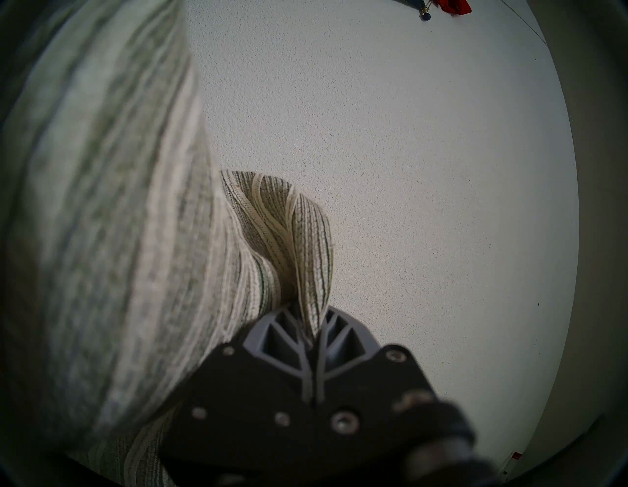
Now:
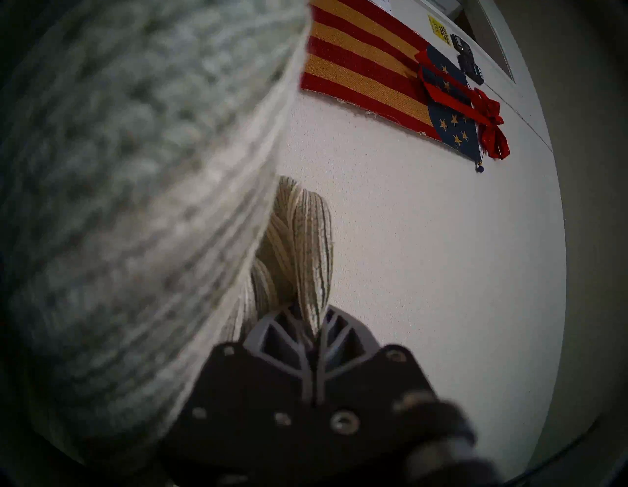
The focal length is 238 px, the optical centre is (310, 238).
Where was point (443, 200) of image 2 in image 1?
[364, 37]
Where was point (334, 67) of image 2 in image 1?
out of view
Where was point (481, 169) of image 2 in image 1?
[428, 17]
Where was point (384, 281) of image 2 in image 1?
[270, 123]
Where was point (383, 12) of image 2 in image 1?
out of view
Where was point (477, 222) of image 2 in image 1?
[427, 72]
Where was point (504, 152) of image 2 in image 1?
[463, 7]
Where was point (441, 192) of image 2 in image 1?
[361, 29]
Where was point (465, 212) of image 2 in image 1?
[406, 57]
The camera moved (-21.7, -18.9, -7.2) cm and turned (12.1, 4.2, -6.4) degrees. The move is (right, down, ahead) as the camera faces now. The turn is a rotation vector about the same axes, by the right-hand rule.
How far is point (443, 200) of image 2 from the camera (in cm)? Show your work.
Match in image 1: (364, 37)
Lens distortion: too large to triangulate
Depth ≈ 56.7 cm
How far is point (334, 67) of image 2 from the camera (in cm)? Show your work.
Match in image 1: out of view, so can't triangulate
Depth ≈ 43.1 cm
